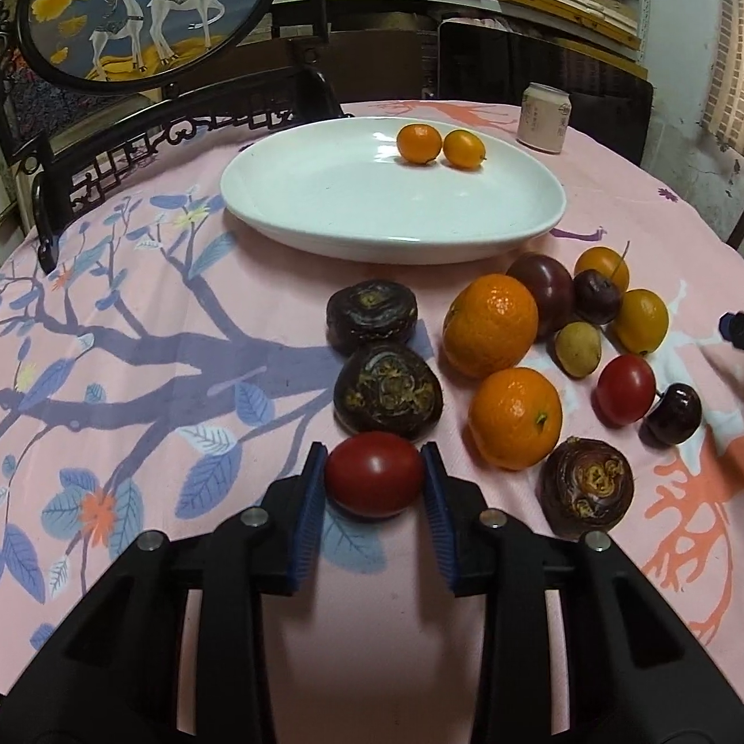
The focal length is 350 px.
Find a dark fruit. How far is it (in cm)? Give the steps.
Location: (386, 388)
Opposite edges: (336, 382), (442, 395)
Span in pixels = sqrt((442 - 336)**2 + (395 - 382)**2) = 107 px
Real span ~ 4.0 cm
Distance from the camera = focal length * real span / span in pixels = 350 * 4.0 / 107 = 13.1 cm
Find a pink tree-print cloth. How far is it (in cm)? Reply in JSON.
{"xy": [143, 386], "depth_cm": 14.9}
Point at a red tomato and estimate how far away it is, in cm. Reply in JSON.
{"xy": [373, 474], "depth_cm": 10.3}
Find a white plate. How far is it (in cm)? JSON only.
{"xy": [331, 189], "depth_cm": 25.2}
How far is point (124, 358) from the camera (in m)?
0.160
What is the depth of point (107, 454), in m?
0.127
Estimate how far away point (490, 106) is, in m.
0.498
